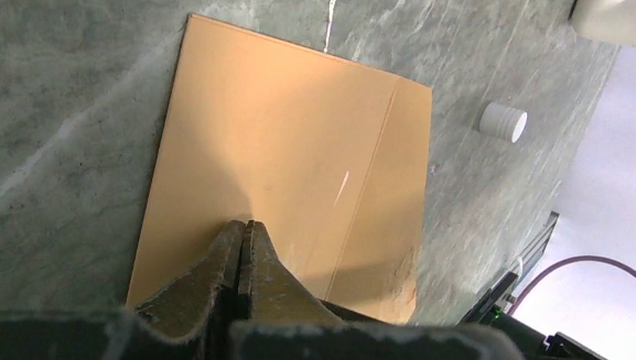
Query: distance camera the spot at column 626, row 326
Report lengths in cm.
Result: about 76.1 centimetres
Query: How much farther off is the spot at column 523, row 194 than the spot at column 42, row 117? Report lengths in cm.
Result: about 41.0 centimetres
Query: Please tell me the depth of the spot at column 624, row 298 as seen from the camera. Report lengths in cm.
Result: about 75.2 centimetres
